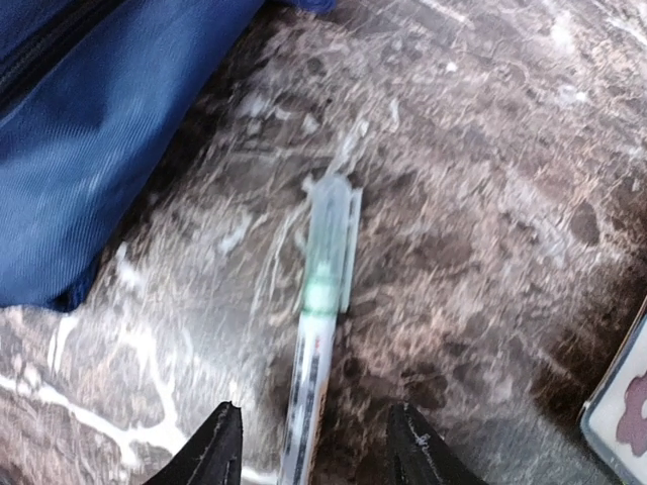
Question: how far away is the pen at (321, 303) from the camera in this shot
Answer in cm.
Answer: It's 10.8 cm away.

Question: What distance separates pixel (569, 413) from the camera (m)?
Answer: The depth is 0.095 m.

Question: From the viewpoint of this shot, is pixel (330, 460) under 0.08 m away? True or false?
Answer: false

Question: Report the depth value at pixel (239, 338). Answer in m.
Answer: 0.113 m.

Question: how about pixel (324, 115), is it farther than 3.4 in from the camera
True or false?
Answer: true

